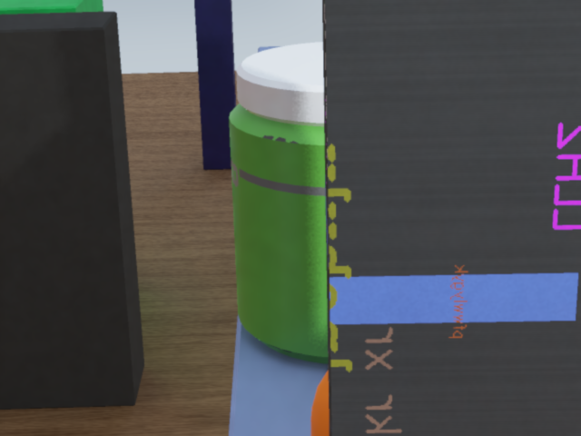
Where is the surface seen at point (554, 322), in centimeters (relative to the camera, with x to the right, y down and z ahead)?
(4.9, 1.9, 21.3)

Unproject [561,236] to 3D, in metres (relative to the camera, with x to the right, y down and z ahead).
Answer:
(0.049, 0.003, 0.207)

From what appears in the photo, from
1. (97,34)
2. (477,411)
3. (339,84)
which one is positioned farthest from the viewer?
(97,34)

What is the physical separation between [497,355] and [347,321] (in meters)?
0.029

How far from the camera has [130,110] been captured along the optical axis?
4.283 meters

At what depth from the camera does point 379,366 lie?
217 mm

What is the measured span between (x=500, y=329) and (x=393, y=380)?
0.023 metres

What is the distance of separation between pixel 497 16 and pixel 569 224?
41 millimetres

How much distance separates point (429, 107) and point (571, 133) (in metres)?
0.026

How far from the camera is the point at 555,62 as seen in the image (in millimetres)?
196

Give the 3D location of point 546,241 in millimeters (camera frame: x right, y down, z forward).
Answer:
(47, 4, 207)

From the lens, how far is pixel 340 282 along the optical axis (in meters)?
0.211

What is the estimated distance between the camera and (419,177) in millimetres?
203

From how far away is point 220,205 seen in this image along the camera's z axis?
3238 mm

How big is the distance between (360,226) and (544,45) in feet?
0.149

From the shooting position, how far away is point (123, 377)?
7.031 feet

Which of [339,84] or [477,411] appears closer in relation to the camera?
[339,84]

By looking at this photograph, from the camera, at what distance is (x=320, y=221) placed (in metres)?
0.405

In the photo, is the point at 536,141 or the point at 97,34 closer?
the point at 536,141

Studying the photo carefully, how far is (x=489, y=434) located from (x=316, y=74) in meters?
0.212

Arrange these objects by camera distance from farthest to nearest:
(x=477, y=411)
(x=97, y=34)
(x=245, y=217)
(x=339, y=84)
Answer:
(x=97, y=34) > (x=245, y=217) > (x=477, y=411) > (x=339, y=84)

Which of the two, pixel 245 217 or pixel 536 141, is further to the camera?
pixel 245 217

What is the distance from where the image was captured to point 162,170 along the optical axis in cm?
356.7
